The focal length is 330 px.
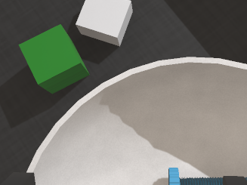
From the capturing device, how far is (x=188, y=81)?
0.620ft

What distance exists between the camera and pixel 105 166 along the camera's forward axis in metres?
0.21

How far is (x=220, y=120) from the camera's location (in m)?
0.20

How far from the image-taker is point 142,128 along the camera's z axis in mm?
207

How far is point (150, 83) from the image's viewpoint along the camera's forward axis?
18.7cm

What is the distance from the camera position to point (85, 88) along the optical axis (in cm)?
23.1

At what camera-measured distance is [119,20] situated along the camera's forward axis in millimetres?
221
